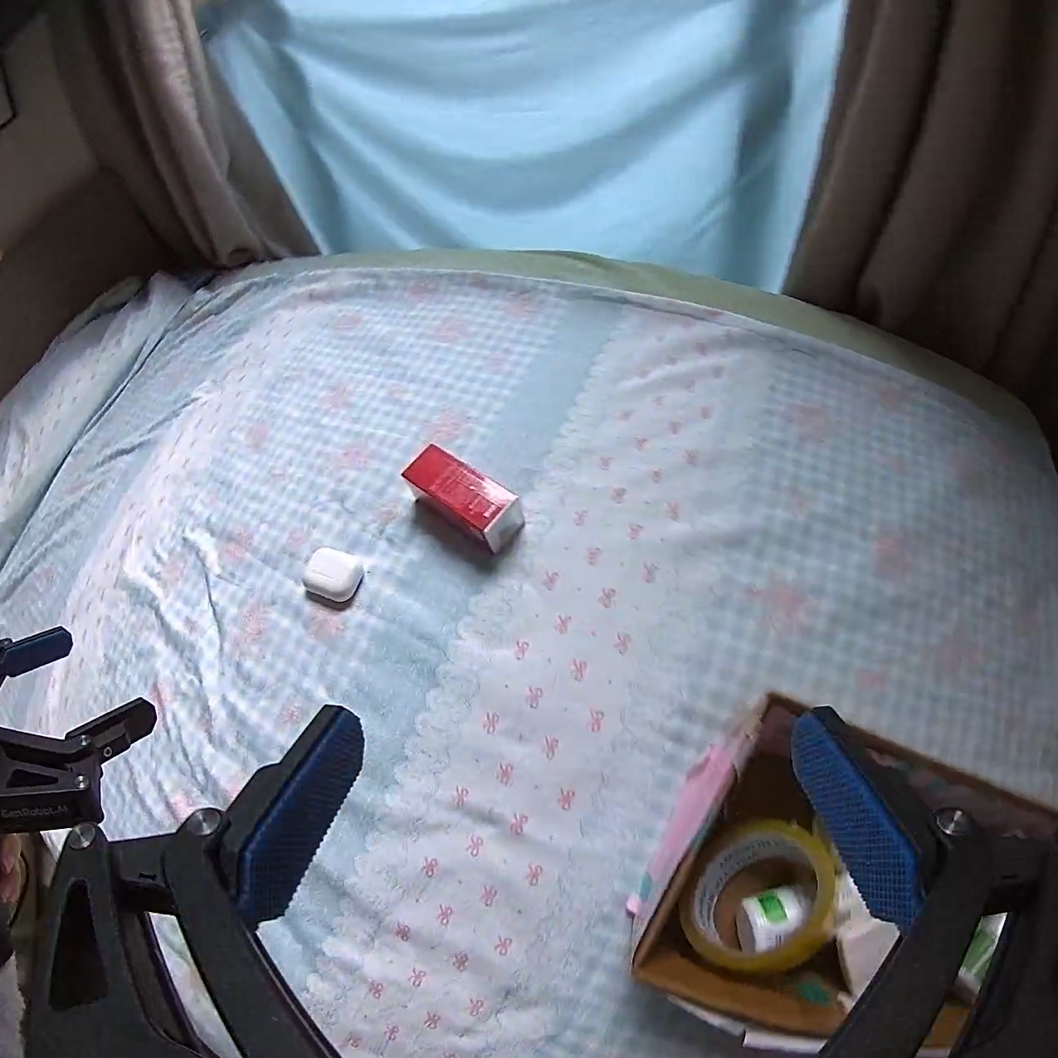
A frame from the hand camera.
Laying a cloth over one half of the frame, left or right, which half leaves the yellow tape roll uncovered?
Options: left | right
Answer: left
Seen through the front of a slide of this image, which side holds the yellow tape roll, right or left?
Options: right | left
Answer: right
